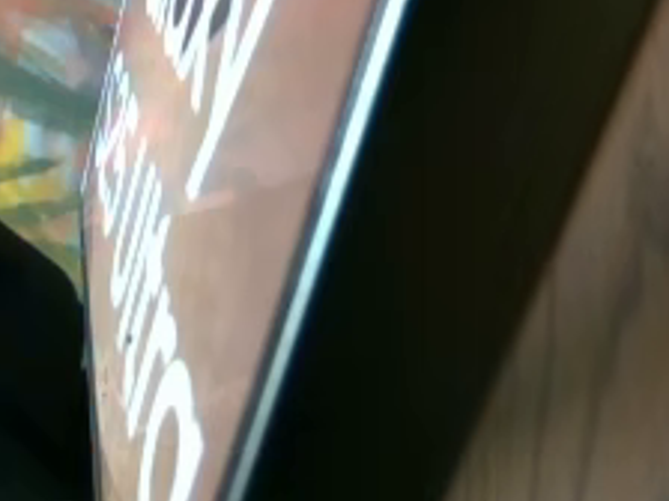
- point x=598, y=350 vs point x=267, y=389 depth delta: 27cm
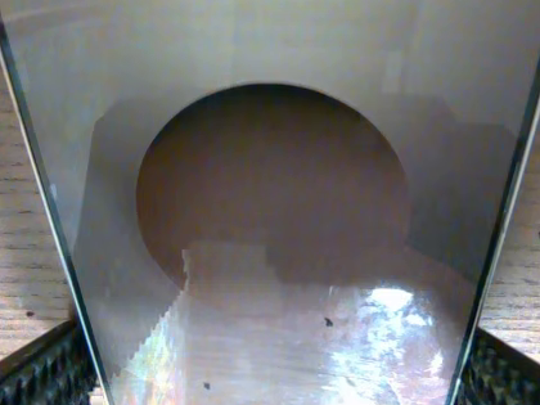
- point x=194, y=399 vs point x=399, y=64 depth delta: 4cm
